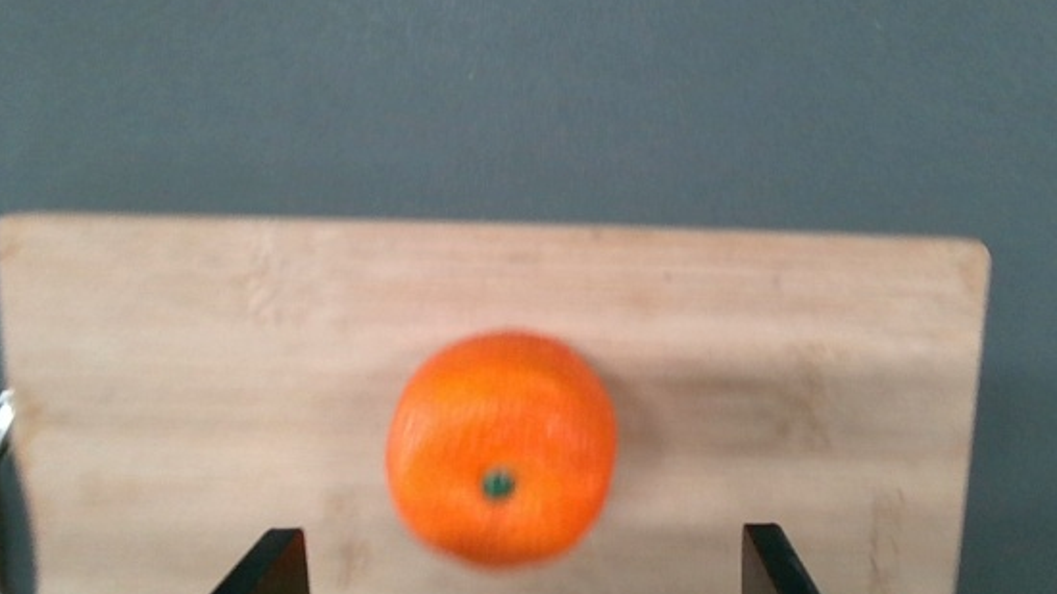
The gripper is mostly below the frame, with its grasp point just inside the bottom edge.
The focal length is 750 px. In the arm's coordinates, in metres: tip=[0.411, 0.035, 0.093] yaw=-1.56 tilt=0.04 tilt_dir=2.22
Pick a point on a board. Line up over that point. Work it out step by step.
Board: pixel (185, 343)
Going straight down, the gripper lands at: (540, 509)
Error right in the image ≈ -0.125 m
Error up in the image ≈ 0.037 m
Image right, in the arm's axes = (cos(yaw), sin(yaw)) = (cos(-1.56), sin(-1.56)) = (0.011, -1.000)
Image up, in the arm's axes = (-sin(yaw), cos(yaw)) = (1.000, 0.011)
Move = error right * image right + error up * image up = -0.125 * (0.011, -1.000) + 0.037 * (1.000, 0.011) = (0.036, 0.125) m
Goal = tip + move = (0.411, 0.035) + (0.036, 0.125) = (0.447, 0.160) m
Distance to move = sqrt(0.036^2 + 0.125^2) = 0.130 m
Lined up to begin with (within 0.02 m)? 0.130 >= 0.02, so no
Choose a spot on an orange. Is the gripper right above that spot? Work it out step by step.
Orange: pixel (500, 448)
Going straight down, the gripper lands at: (540, 509)
Error right in the image ≈ -0.010 m
Error up in the image ≈ 0.017 m
Image right, in the arm's axes = (cos(yaw), sin(yaw)) = (cos(-1.56), sin(-1.56)) = (0.011, -1.000)
Image up, in the arm's axes = (-sin(yaw), cos(yaw)) = (1.000, 0.011)
Move = error right * image right + error up * image up = -0.010 * (0.011, -1.000) + 0.017 * (1.000, 0.011) = (0.017, 0.010) m
Goal = tip + move = (0.411, 0.035) + (0.017, 0.010) = (0.428, 0.045) m
Distance to move = sqrt(0.017^2 + 0.010^2) = 0.01972 m
Lined up (within 0.02 m)? 0.01972 < 0.02, so yes
